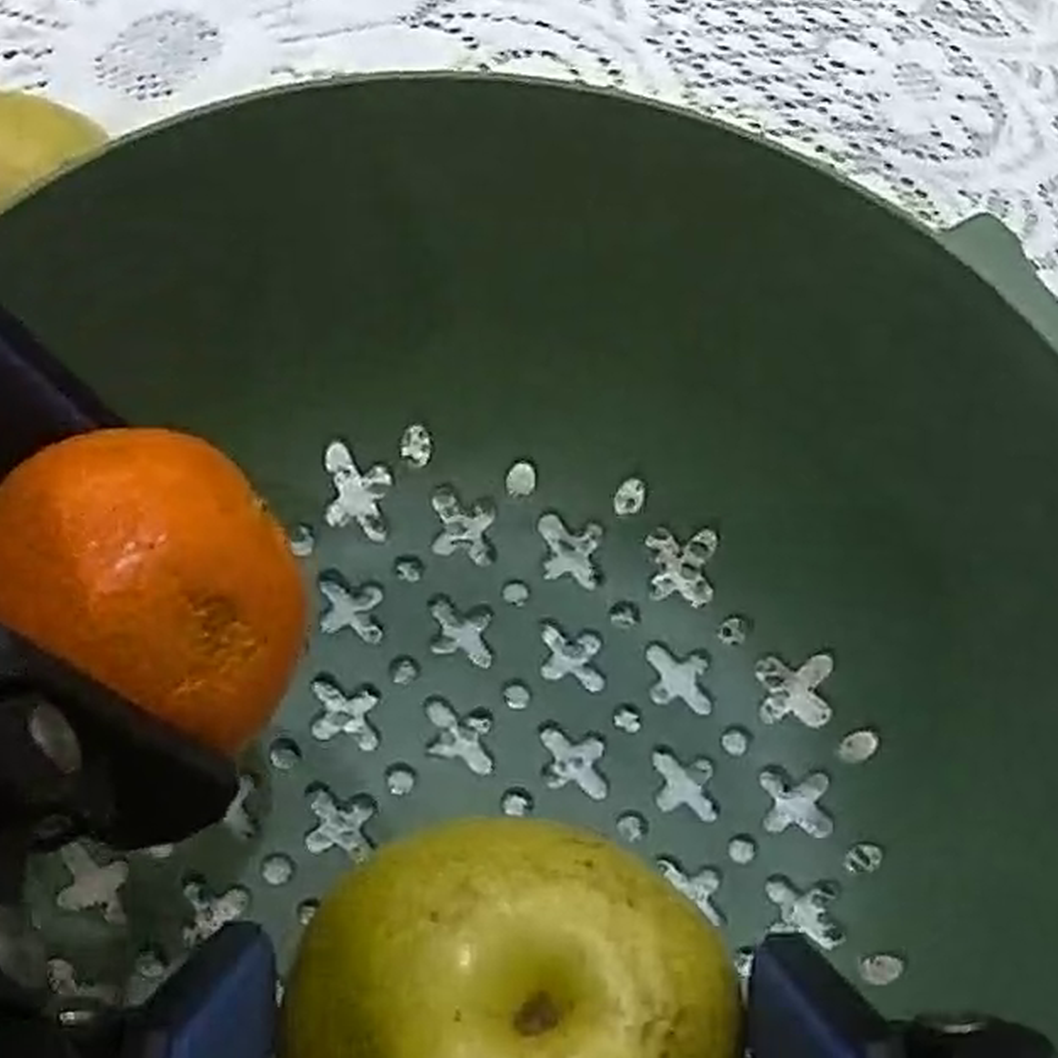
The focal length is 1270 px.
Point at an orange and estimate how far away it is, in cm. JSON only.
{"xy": [134, 552], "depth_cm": 14.2}
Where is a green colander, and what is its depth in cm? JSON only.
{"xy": [718, 515], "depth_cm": 23.5}
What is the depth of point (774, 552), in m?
0.231
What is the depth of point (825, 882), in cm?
22.1
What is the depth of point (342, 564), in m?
0.235
